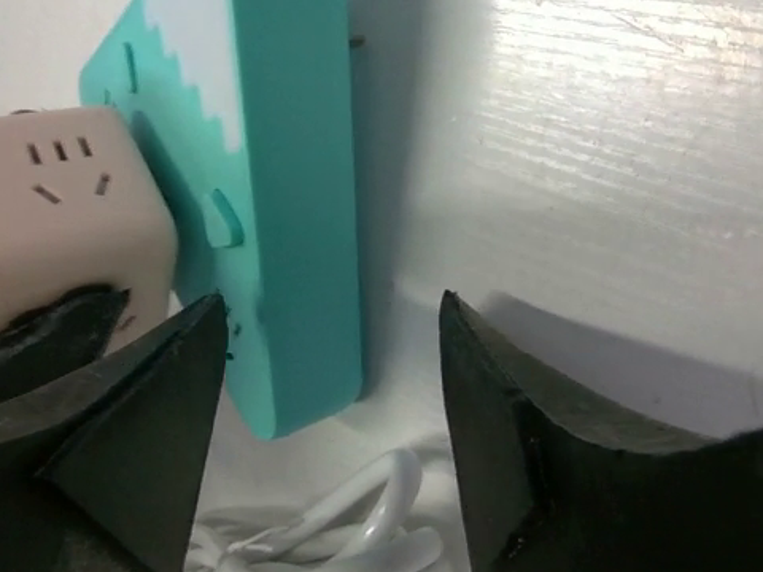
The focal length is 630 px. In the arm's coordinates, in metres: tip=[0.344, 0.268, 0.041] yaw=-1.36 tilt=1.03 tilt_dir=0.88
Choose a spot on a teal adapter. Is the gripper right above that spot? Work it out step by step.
Teal adapter: at (283, 173)
Spot straight below the gripper: (410, 293)
Error right in the image ≈ -0.003 m
Error up in the image ≈ 0.033 m
Image right, in the arm's axes = (cos(yaw), sin(yaw)) = (cos(-1.36), sin(-1.36)) = (0.209, -0.978)
Image up, in the arm's axes = (-sin(yaw), cos(yaw)) = (0.978, 0.209)
Move = error right · image right + error up · image up = -0.003 · (0.209, -0.978) + 0.033 · (0.978, 0.209) = (0.032, 0.010) m
Target = tip + move = (0.344, 0.268) + (0.032, 0.010) = (0.376, 0.278) m
Length of the move = √(0.032² + 0.010²) = 0.034 m
Lined up (within 0.02 m)? 0.034 ≥ 0.02, so no
